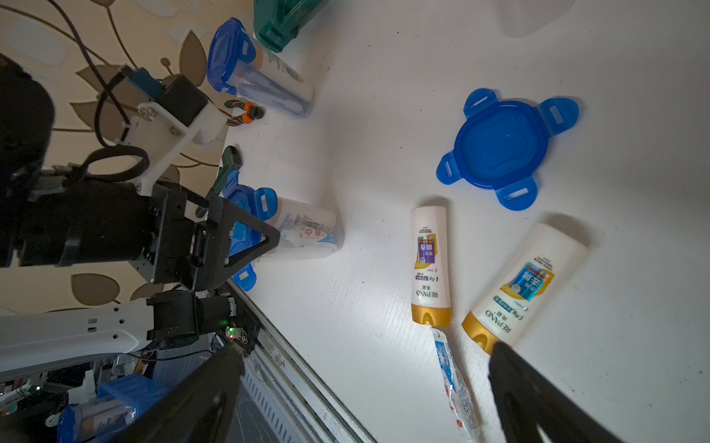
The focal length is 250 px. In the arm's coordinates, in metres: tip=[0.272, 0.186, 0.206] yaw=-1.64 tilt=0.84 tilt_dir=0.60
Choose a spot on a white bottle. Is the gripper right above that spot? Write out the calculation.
White bottle: at (548, 256)
Where the gripper would land: (472, 297)
Gap right in the image ≈ 0.065 m
Gap up in the image ≈ 0.039 m
Image right, in the arm's axes = (cos(yaw), sin(yaw)) = (cos(-1.64), sin(-1.64)) = (-0.069, -0.998)
Image up, in the arm's axes = (-sin(yaw), cos(yaw)) = (0.998, -0.069)
Move = gap right × image right + gap up × image up = 0.065 × (-0.069, -0.998) + 0.039 × (0.998, -0.069) = (0.034, -0.068) m
Goal = tip + move = (0.272, 0.186) + (0.034, -0.068) = (0.306, 0.118) m
Distance to move = √(0.034² + (-0.068)²) = 0.076 m
Lined up (within 0.02 m)? 0.076 ≥ 0.02, so no
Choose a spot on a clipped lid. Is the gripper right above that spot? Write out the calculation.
Clipped lid: at (233, 48)
Where the gripper would land: (472, 297)
Gap right in the image ≈ -0.244 m
Gap up in the image ≈ 0.288 m
Image right, in the arm's axes = (cos(yaw), sin(yaw)) = (cos(-1.64), sin(-1.64)) = (-0.069, -0.998)
Image up, in the arm's axes = (-sin(yaw), cos(yaw)) = (0.998, -0.069)
Move = gap right × image right + gap up × image up = -0.244 × (-0.069, -0.998) + 0.288 × (0.998, -0.069) = (0.304, 0.224) m
Goal = tip + move = (0.272, 0.186) + (0.304, 0.224) = (0.576, 0.410) m
Distance to move = √(0.304² + 0.224²) = 0.378 m
Lined up (within 0.02 m)? 0.378 ≥ 0.02, so no
